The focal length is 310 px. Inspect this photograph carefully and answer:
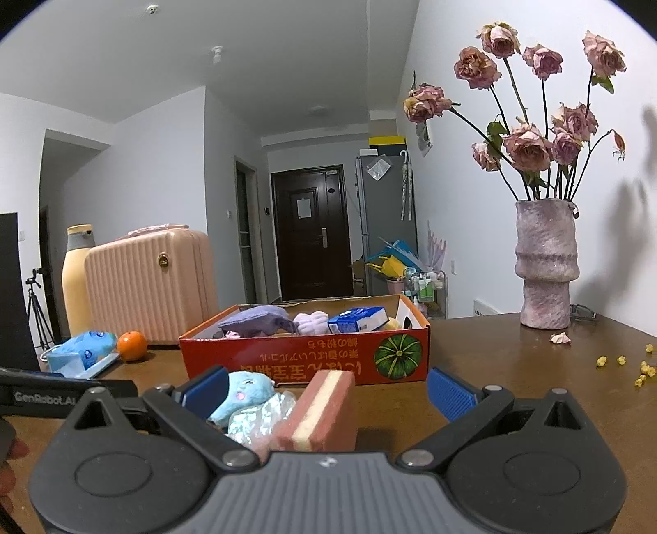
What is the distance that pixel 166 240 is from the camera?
1.699ft

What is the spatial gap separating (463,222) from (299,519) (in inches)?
68.71

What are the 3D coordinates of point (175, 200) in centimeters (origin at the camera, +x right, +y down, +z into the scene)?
(-154.4, -96.4, 267.7)

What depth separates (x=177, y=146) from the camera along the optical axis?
8.454 feet

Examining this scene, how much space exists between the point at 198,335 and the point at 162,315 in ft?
0.599

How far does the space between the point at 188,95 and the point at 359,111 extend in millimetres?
2309

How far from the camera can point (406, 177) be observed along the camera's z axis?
2898 mm

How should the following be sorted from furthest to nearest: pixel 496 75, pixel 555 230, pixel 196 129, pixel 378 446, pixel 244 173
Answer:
pixel 244 173
pixel 196 129
pixel 555 230
pixel 496 75
pixel 378 446

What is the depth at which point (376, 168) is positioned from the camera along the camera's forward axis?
292.1 cm

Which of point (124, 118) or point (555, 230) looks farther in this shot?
point (124, 118)

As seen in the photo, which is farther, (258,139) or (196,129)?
(258,139)

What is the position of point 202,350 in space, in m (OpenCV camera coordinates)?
(-0.169, 0.071, 0.379)

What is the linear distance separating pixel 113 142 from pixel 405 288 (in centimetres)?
364.1

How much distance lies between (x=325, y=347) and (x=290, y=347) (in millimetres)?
43

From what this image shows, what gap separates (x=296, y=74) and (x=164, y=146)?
156.6 centimetres

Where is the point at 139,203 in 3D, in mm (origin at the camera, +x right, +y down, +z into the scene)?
(-2029, -996, 2709)

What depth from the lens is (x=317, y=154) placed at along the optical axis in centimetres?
459.6

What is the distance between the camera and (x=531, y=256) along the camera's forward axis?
1.530 ft

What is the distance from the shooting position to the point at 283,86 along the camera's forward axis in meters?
2.778

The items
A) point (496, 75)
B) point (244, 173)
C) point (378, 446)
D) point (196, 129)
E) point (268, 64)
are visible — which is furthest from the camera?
point (244, 173)

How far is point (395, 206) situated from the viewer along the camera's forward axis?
2.984 m

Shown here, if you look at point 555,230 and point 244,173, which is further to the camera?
point 244,173

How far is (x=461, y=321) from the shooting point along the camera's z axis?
0.595 m
